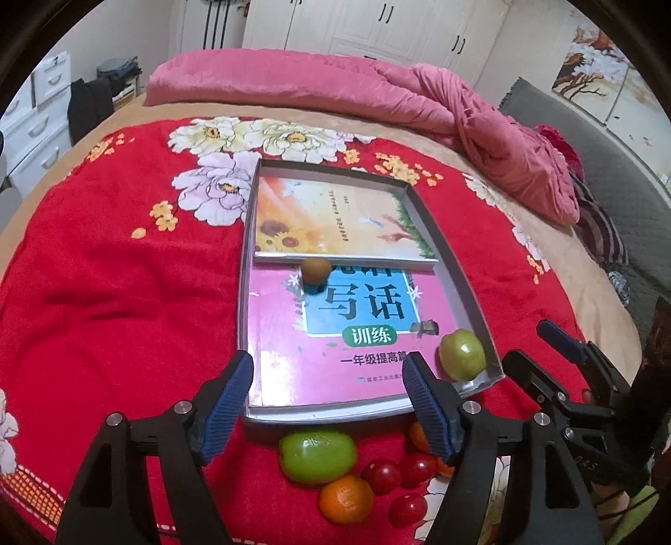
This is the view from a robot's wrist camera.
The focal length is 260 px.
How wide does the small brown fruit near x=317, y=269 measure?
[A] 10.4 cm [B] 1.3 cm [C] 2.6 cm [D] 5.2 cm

C

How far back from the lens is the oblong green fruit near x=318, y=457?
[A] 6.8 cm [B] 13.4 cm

B

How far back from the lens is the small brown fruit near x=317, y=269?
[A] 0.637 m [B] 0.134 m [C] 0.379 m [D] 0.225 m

D

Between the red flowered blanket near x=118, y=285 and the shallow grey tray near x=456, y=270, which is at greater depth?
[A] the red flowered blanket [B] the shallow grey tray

B

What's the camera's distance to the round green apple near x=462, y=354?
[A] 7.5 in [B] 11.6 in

A

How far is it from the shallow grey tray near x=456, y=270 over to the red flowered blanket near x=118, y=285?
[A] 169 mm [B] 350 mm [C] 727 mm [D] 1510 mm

B

